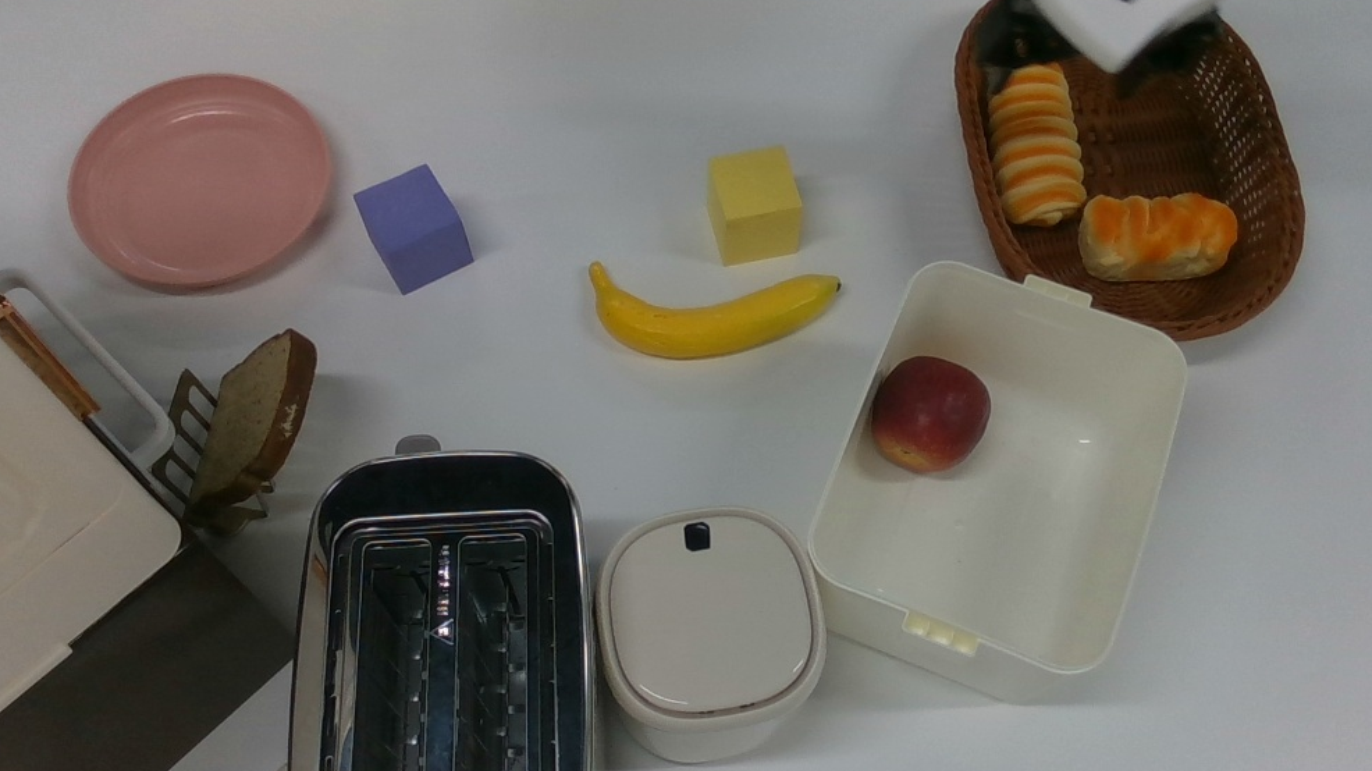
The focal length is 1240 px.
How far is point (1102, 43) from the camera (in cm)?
69.0
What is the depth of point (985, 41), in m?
0.836
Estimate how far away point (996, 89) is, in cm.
88.3
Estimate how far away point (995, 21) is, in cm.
81.5
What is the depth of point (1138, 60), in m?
0.823
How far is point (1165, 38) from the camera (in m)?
0.760
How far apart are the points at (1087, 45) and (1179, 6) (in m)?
0.051
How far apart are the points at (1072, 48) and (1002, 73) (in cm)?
6.8
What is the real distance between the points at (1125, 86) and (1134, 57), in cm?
6.6
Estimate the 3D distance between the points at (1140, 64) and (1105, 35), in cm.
15.8
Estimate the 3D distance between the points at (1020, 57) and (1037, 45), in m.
0.014
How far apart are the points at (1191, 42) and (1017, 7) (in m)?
0.122
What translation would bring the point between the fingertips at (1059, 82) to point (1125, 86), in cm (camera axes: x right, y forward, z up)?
4.4, -1.0, -0.6
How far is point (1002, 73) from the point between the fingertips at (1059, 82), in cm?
5.5
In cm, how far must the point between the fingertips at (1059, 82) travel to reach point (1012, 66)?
6.8
